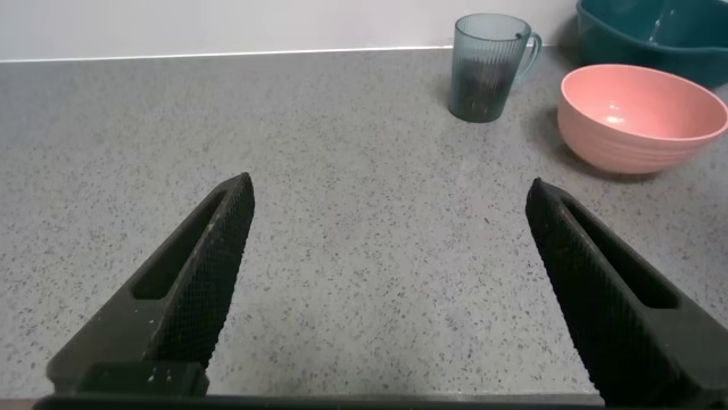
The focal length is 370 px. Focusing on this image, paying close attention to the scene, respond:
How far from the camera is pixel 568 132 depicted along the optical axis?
38.6 centimetres

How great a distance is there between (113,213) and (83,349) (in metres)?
0.367

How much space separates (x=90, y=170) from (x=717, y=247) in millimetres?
641

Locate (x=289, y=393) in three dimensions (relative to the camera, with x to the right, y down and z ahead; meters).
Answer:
(-0.045, 0.128, 0.246)

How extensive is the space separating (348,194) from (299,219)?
5.9cm

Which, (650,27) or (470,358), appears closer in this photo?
(470,358)

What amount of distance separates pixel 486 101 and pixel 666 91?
7.37 inches

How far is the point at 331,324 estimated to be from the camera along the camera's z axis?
0.923ft

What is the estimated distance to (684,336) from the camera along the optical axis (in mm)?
68

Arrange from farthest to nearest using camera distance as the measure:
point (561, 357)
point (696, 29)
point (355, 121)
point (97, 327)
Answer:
point (696, 29)
point (355, 121)
point (561, 357)
point (97, 327)

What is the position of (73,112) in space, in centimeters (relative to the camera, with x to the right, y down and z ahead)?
(-40.4, -13.0, 51.8)

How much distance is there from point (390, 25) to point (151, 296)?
62.7cm

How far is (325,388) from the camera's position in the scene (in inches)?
9.75

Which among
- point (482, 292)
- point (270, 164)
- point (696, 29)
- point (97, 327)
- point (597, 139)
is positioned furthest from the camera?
point (696, 29)

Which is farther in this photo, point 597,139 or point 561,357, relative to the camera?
point 597,139

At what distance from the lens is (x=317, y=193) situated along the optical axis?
1.265 feet

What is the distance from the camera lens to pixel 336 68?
589 mm

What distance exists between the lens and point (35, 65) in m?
0.633

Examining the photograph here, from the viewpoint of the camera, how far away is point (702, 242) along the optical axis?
327mm

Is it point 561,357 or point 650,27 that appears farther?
point 650,27

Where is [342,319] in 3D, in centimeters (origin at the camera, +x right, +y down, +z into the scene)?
(-1.1, 8.9, 28.4)

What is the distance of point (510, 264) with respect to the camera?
31.7 centimetres

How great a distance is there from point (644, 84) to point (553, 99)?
10.9 cm
